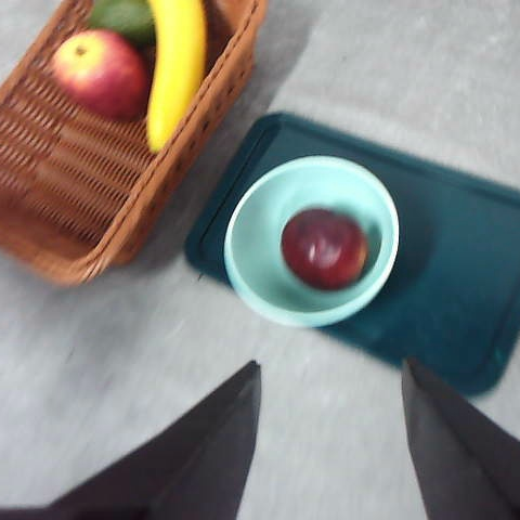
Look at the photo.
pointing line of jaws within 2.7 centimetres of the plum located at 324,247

no

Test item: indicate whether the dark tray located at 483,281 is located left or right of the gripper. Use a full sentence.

The dark tray located at 483,281 lies to the gripper's right.

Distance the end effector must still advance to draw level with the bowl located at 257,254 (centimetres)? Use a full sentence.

Depth-wise, along the approach, the bowl located at 257,254 lies in front of the fingers by 23.6 centimetres.

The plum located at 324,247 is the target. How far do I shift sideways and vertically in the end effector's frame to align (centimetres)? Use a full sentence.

In the tool frame, pointing the fingers straight at the plum located at 324,247 calls for a shift of 0.4 centimetres to the left and 3.9 centimetres down.

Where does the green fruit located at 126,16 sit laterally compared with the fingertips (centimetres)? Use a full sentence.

Measured sideways from the fingers, the position of the green fruit located at 126,16 is 17.5 centimetres to the left.

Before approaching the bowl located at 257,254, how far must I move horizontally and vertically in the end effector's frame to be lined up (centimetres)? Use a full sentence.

The in-plane displacement from the gripper axis to the bowl located at 257,254 amounts to 5.4 centimetres to the left and 5.6 centimetres down.

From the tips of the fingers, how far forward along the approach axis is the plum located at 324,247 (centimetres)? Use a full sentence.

In the gripper's forward direction, the gap from the tips to the plum located at 324,247 measures 20.3 centimetres.

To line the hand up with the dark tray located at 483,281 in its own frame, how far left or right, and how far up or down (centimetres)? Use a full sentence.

Aligning the claw with the dark tray located at 483,281 in the gripper frame takes 11.2 centimetres to the right and 7.2 centimetres down.

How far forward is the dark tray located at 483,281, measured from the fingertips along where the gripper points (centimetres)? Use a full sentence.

To be level with the dark tray located at 483,281, the gripper must still advance 22.1 centimetres.

